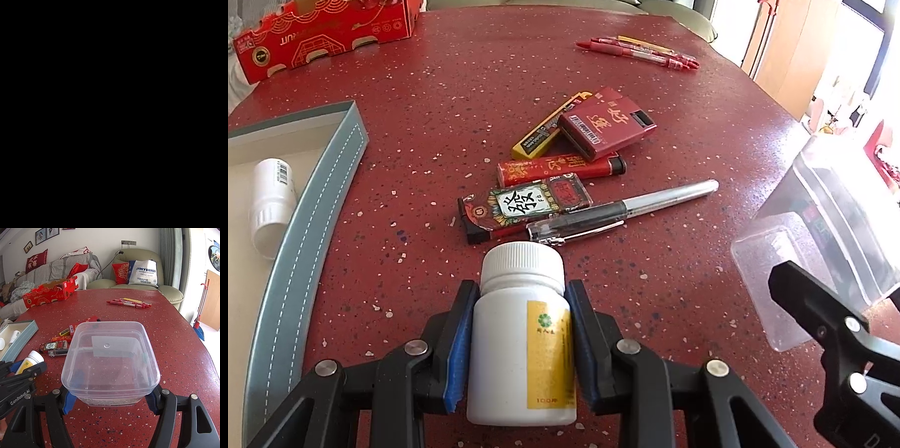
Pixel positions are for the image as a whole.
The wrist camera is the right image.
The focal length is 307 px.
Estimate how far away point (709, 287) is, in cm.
13.5
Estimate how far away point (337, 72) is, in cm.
29.2
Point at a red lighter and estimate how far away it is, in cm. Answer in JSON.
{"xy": [561, 169], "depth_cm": 17.0}
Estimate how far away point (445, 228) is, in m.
0.15
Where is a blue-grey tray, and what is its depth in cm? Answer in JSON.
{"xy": [340, 171], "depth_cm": 15.6}
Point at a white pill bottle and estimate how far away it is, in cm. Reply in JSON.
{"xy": [518, 351], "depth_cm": 8.1}
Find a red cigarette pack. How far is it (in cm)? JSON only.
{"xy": [609, 124], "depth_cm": 18.0}
